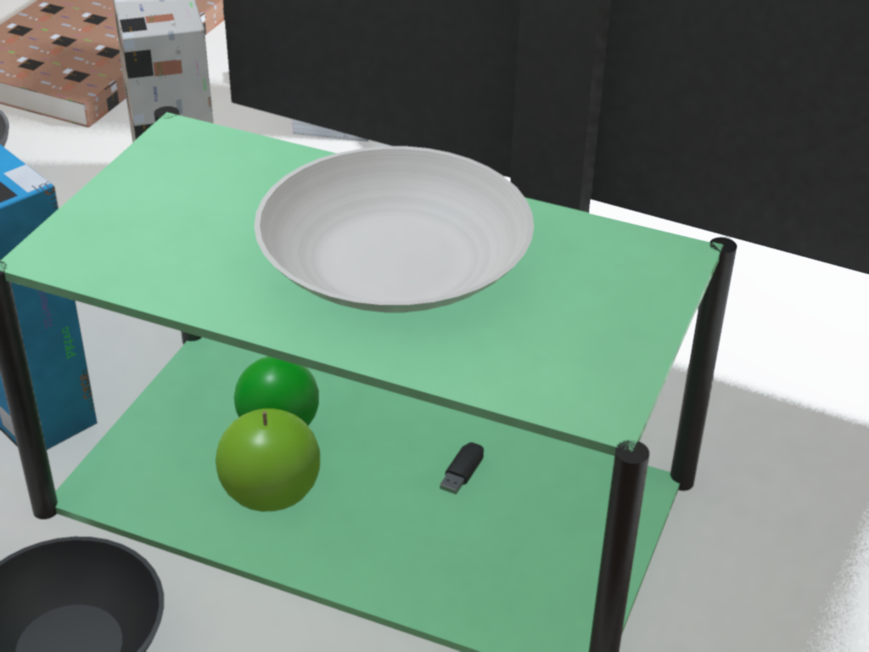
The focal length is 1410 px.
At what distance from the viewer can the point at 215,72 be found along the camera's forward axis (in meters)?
1.362

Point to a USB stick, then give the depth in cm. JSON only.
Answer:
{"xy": [462, 467], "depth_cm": 92.1}

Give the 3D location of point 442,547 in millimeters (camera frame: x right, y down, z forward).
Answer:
(5, 138, 881)

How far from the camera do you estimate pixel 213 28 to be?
56.36 inches

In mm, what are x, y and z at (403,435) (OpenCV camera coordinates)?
(-21, 75, 959)

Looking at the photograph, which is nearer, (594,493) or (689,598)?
(689,598)

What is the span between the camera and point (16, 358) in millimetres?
820

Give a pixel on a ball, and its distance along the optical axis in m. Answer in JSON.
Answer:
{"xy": [277, 389], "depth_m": 0.917}

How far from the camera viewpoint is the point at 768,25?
0.904 meters

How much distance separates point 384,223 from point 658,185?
27.1 centimetres

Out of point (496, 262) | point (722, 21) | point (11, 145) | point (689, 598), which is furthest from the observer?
point (11, 145)

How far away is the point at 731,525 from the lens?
907mm

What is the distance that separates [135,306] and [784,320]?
52.9 cm

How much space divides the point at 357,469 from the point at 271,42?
36.0 cm

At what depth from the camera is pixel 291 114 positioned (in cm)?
112.5

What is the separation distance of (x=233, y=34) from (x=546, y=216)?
386 mm

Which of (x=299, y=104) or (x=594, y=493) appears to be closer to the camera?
(x=594, y=493)

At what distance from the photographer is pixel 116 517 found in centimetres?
89.6

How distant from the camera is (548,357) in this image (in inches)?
28.92
